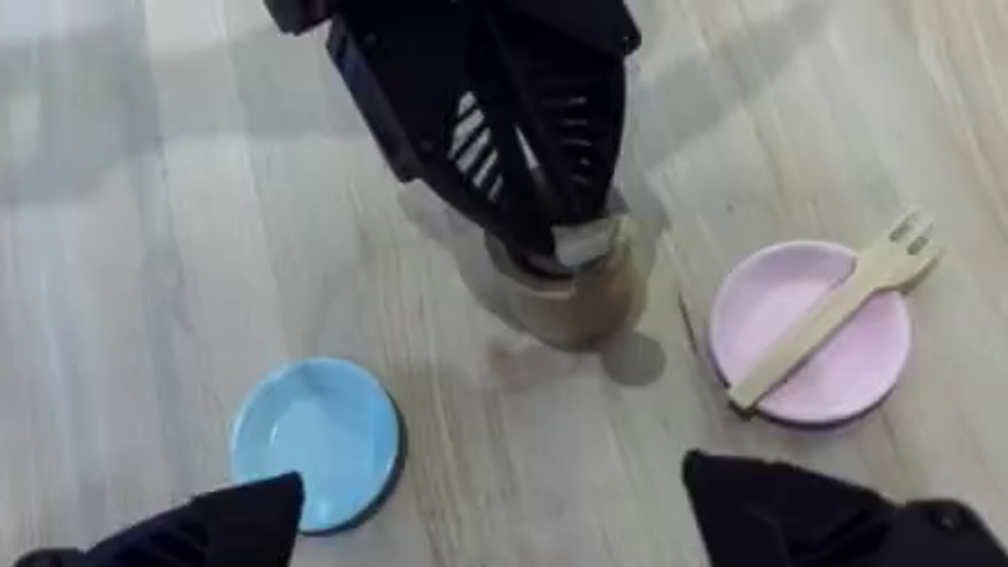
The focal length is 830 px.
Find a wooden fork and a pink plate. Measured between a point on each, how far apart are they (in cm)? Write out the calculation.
Wooden fork: pixel (899, 258), depth ≈ 33.9 cm
Pink plate: pixel (779, 283), depth ≈ 35.9 cm
Offset across the image ≈ 4.3 cm
Depth offset = 35.9 − 33.9 = 2.0 cm
Distance = √(offset across the image² + depth offset²) = √(4.3² + 2.0²) = 4.7 cm
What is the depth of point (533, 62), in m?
0.268
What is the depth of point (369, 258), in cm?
40.3
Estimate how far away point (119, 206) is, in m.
0.437
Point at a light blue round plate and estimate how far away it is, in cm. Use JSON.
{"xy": [319, 424], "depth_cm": 38.1}
